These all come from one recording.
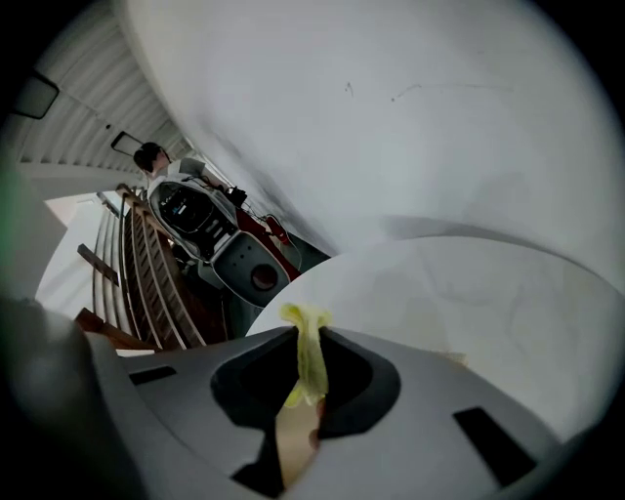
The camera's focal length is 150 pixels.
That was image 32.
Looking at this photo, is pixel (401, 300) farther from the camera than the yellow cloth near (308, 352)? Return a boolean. true
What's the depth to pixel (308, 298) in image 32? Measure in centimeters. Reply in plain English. Relative to the camera, pixel (308, 298) in image 32 sits at a depth of 25.0 cm.
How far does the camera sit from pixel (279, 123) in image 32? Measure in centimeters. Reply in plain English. The z-distance from the camera to pixel (279, 123) in image 32 is 29.6 cm.
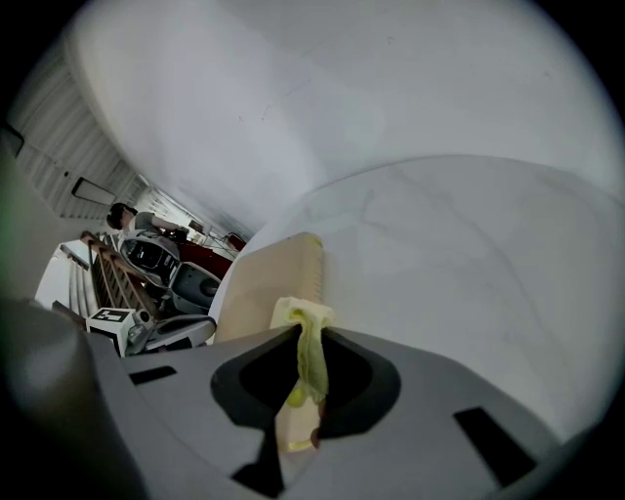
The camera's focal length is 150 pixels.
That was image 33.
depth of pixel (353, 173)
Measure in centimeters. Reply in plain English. The distance from the camera to pixel (353, 173) is 27.6 cm.
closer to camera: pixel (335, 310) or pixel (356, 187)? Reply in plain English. In the depth comparison of pixel (335, 310) and pixel (356, 187), the closer one is pixel (335, 310).
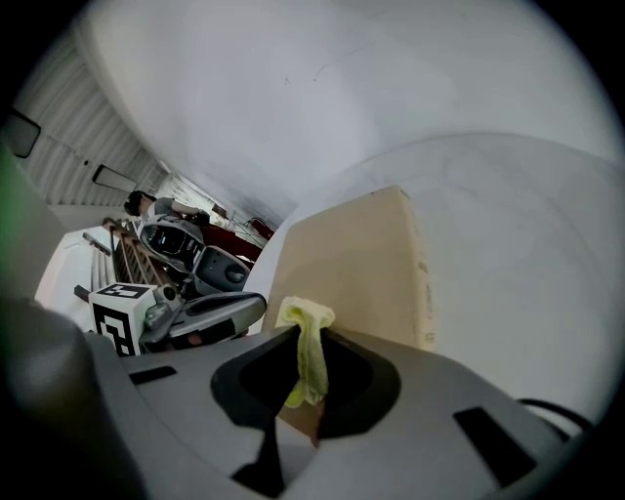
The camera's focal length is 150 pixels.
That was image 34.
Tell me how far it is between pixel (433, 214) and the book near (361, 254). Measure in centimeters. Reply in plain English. Between pixel (433, 214) and the book near (361, 254), the distance is 10.2 cm.
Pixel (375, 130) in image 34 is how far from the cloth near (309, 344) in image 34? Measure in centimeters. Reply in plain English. The distance from the cloth near (309, 344) in image 34 to pixel (375, 130) in image 34 is 36.3 cm.
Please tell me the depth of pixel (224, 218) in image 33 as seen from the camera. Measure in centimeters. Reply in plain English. The image puts pixel (224, 218) in image 33 at a depth of 124.1 cm.
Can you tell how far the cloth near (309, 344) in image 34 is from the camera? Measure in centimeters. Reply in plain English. The cloth near (309, 344) in image 34 sits 9.5 cm from the camera.
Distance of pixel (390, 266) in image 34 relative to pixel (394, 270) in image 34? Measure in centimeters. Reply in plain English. Straight-line distance, pixel (394, 270) in image 34 to pixel (390, 266) in image 34: 0.5 cm.
